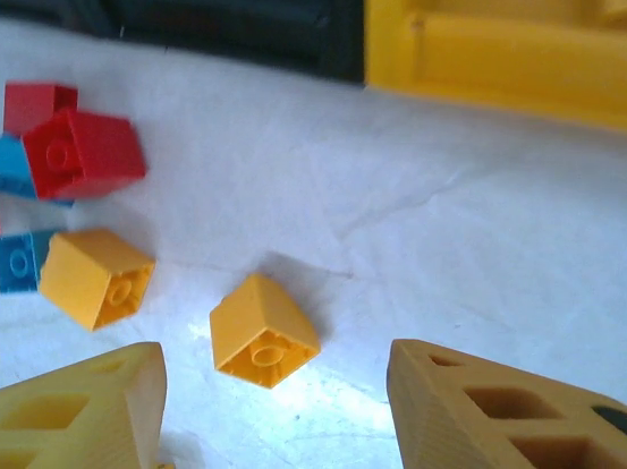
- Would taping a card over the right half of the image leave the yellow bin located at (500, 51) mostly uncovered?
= no
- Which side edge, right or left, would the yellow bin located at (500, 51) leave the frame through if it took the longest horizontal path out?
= left
